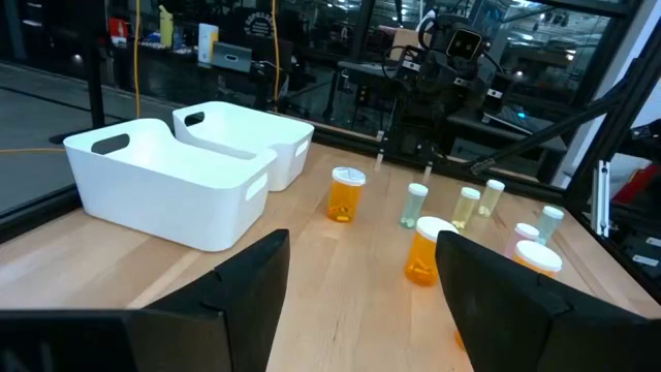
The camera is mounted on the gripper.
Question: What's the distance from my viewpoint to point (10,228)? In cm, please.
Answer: 31.3 cm

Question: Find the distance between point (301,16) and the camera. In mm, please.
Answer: 2599 mm

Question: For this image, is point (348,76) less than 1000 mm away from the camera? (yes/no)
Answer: No

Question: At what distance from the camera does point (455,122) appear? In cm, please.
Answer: 107.0 cm

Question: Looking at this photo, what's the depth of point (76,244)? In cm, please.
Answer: 32.5 cm

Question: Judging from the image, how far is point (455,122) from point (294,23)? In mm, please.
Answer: 2013 mm

